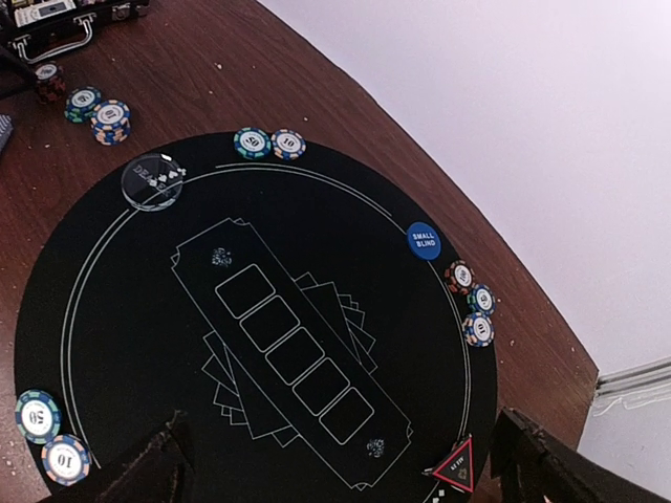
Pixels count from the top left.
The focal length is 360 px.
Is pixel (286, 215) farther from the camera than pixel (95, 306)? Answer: yes
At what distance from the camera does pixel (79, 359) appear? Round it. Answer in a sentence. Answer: Its depth is about 22 cm.
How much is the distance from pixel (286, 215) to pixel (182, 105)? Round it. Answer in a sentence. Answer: It comes to 18 cm.
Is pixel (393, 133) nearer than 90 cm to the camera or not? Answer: yes
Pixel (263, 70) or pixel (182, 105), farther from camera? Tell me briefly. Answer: pixel (263, 70)
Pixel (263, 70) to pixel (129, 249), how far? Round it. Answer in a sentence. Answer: The distance is about 30 cm.
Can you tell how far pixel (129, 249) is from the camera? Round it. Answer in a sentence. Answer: I'd estimate 27 cm.
